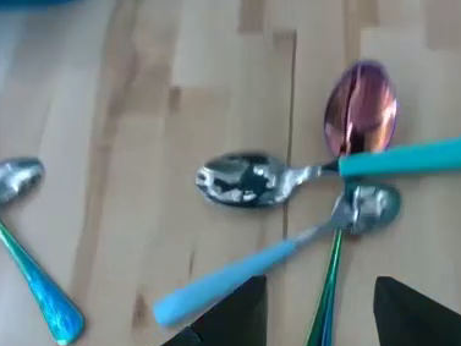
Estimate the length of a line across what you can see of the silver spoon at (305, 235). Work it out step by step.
Physical span ≈ 15.4 cm
Endpoints: (153, 306), (397, 193)
Span in pixels = √((397 − 153)² + (306 − 193)²) = 269 px
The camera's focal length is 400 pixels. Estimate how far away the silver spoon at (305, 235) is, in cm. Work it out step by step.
Distance = focal length × physical span / span in pixels = 400 × 15.4 / 269 = 22.9 cm
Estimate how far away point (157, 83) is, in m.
0.278
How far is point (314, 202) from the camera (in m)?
0.238
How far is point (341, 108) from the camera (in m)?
0.229
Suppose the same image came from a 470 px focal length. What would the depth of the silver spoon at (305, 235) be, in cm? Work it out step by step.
Distance = focal length × physical span / span in pixels = 470 × 15.4 / 269 = 26.9 cm
